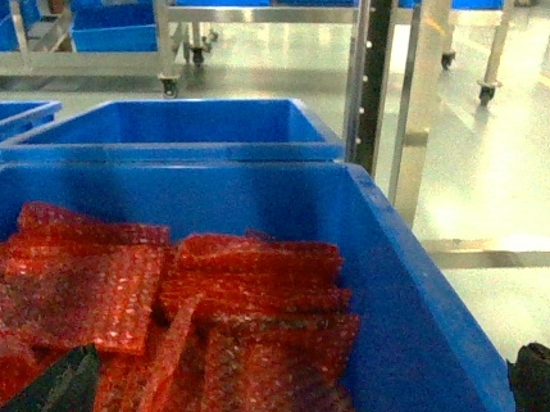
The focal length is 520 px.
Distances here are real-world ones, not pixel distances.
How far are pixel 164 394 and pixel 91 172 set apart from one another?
267mm

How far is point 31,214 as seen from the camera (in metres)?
0.449

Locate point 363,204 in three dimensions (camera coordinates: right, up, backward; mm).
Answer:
(67, 1, -398)

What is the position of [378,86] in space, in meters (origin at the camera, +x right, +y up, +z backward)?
(0.147, 0.169, -0.754)

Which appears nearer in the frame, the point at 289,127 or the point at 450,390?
the point at 450,390

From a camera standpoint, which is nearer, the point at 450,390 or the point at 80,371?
the point at 80,371

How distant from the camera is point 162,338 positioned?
0.352m

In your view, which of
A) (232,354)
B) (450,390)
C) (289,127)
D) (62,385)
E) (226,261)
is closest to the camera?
(62,385)

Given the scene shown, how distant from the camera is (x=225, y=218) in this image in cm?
50.4

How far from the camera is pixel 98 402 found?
29.0 centimetres

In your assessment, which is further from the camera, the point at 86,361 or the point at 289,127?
the point at 289,127

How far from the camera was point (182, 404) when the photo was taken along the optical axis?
0.286 metres

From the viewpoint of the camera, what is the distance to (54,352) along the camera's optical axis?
32.5cm

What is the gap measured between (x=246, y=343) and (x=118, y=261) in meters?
0.124

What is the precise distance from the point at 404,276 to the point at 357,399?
0.460 feet

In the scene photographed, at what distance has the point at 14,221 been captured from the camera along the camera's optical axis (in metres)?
0.474

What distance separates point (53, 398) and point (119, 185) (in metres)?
0.429

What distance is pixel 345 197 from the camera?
0.461m

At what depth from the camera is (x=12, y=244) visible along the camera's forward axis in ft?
1.426

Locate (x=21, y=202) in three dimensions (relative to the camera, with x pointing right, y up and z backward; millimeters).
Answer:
(-243, 4, -486)

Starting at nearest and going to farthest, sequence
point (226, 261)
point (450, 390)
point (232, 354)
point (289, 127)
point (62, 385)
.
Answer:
point (62, 385) < point (450, 390) < point (232, 354) < point (226, 261) < point (289, 127)

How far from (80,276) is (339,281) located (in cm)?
21.0

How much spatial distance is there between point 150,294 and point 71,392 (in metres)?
0.303
